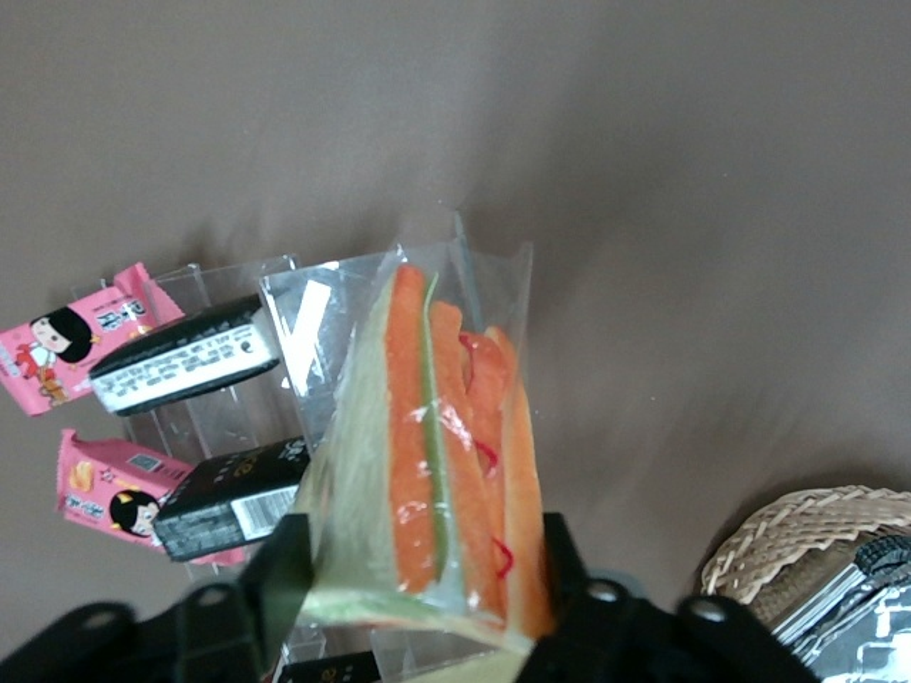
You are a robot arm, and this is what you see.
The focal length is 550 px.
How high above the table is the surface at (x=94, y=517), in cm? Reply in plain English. Its height is 6.8 centimeters.
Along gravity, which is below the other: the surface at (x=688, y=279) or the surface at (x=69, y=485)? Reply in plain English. It's the surface at (x=688, y=279).
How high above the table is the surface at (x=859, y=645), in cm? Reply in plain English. Its height is 5.3 centimeters.
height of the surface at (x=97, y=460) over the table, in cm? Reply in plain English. It's 6.6 centimeters up.
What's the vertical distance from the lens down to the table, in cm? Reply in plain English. The camera is at 34.9 centimeters.
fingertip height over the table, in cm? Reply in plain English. The tips are 21.7 centimeters up.
